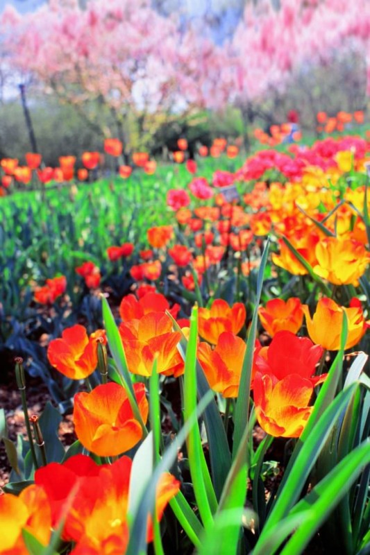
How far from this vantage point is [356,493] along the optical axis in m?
0.79

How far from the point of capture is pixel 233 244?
7.10ft

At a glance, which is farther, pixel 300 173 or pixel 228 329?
pixel 300 173

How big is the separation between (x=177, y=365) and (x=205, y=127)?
40.5 ft

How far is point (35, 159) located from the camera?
12.0ft

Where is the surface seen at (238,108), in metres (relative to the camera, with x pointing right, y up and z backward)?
(1.44, 4.57, -13.57)

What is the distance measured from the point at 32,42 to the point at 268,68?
197 inches

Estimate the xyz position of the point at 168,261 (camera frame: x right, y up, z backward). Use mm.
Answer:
(-81, 79, -2445)

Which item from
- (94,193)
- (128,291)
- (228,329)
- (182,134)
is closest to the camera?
(228,329)

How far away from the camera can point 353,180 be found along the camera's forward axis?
7.22 feet

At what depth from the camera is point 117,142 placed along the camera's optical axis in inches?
159

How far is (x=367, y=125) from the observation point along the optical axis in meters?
9.47

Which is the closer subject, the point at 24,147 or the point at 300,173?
the point at 300,173

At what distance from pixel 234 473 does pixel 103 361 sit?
304mm

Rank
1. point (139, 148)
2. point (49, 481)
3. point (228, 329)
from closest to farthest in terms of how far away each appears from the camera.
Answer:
1. point (49, 481)
2. point (228, 329)
3. point (139, 148)

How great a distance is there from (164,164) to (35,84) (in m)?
7.82

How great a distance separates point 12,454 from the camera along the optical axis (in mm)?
790

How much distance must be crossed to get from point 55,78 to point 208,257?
1086 centimetres

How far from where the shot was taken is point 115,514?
451 millimetres

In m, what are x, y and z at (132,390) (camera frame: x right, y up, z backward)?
(-0.06, -0.13, -0.58)

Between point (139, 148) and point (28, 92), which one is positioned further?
point (28, 92)

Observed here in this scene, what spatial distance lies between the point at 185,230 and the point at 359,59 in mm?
13579

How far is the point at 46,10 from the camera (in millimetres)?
10555
